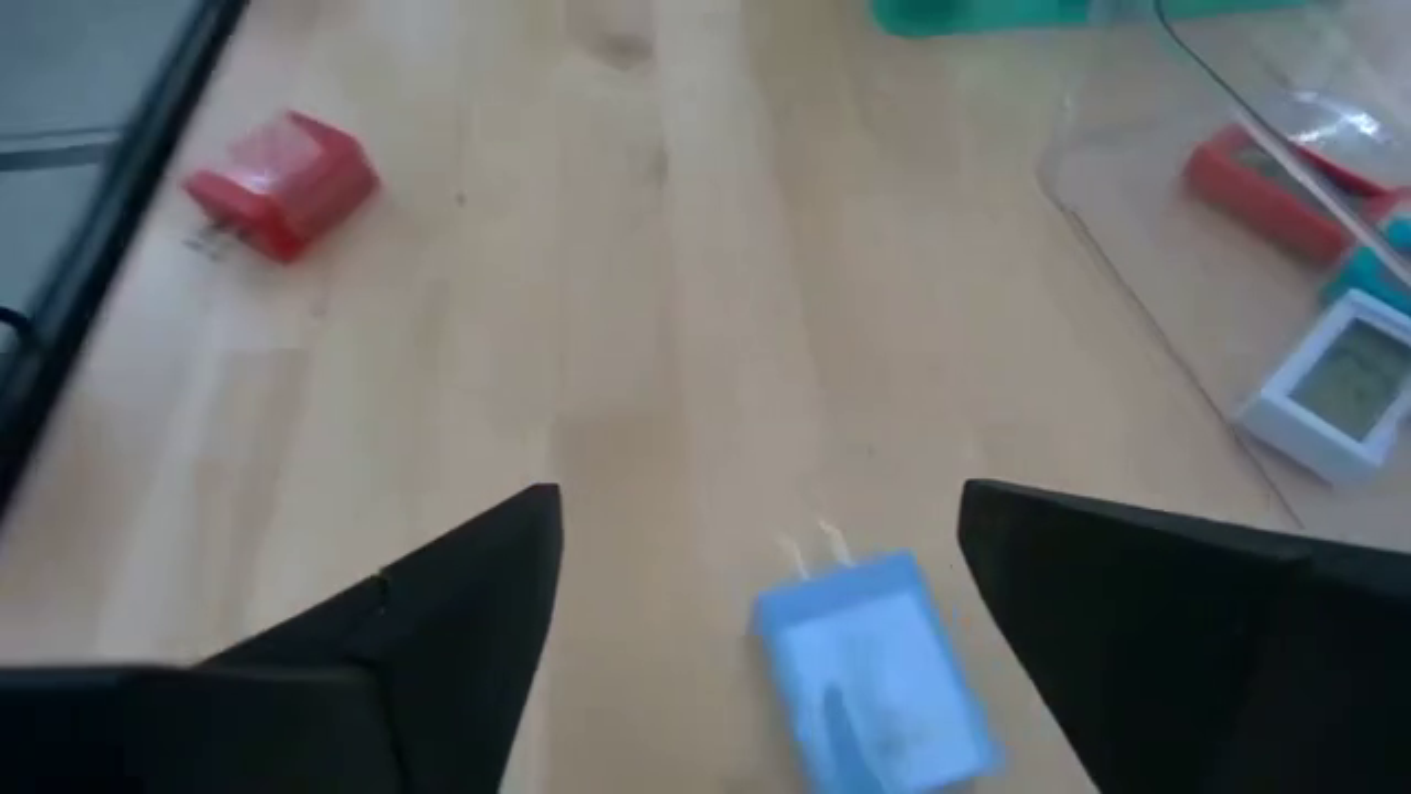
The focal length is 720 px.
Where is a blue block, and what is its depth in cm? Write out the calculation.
Position in the image: (874, 704)
Edge pixels: (786, 714), (952, 654)
Size in the image = √((952 − 786)² + (714 − 654)²) = 177 px
Physical size ≈ 4.4 cm
Distance = focal length × physical size ÷ size in the image = 720 × 4.4 ÷ 177 = 17.9 cm
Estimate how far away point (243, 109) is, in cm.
35.8
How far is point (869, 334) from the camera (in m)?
0.265
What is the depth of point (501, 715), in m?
0.083
